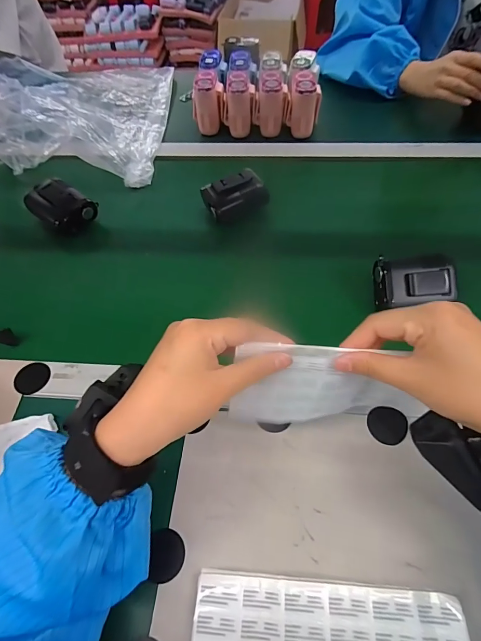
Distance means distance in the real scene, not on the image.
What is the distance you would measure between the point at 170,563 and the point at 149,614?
36 millimetres

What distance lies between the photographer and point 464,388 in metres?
0.188

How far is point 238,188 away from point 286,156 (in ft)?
0.751

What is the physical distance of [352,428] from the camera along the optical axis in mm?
346

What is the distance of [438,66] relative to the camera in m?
0.610

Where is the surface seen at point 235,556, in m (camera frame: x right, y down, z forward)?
(-0.005, 0.197, 0.297)

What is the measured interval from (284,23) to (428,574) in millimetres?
2685

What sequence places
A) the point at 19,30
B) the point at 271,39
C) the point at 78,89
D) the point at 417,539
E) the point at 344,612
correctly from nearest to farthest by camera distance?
the point at 344,612 → the point at 417,539 → the point at 78,89 → the point at 19,30 → the point at 271,39

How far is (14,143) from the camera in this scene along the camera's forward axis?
2.037ft

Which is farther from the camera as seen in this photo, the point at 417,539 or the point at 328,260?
the point at 328,260

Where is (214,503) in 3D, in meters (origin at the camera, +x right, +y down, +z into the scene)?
(-0.024, 0.165, 0.320)

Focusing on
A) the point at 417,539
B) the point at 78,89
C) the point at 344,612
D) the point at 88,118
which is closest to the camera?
the point at 344,612

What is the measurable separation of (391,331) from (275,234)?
1.338ft

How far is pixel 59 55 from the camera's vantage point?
1.092 m

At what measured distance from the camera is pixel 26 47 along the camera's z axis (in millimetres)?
909

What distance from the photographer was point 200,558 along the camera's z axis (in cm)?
29.5

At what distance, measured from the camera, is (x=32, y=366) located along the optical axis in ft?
1.314

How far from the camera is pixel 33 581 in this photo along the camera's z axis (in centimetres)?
19.6

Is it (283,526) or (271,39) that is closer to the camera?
(283,526)

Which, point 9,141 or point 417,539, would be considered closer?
point 417,539

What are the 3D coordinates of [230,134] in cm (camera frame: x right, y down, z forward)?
(-1.9, -35.0, 66.7)

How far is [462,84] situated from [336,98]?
0.784ft

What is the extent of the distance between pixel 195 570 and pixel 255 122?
0.677 m
